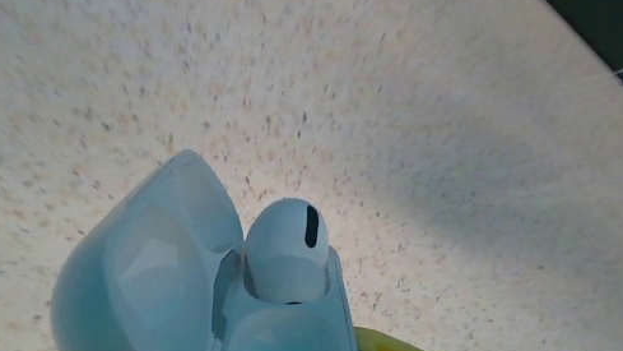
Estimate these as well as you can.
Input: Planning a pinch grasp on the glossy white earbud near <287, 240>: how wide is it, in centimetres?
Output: 1.4 cm
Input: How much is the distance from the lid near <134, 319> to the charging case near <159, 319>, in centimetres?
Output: 0.5 cm
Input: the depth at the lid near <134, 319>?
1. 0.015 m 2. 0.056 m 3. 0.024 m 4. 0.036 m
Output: 2
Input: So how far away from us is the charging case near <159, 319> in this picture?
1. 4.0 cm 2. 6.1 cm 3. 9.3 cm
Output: 2
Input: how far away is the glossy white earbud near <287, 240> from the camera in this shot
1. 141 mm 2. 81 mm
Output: 2
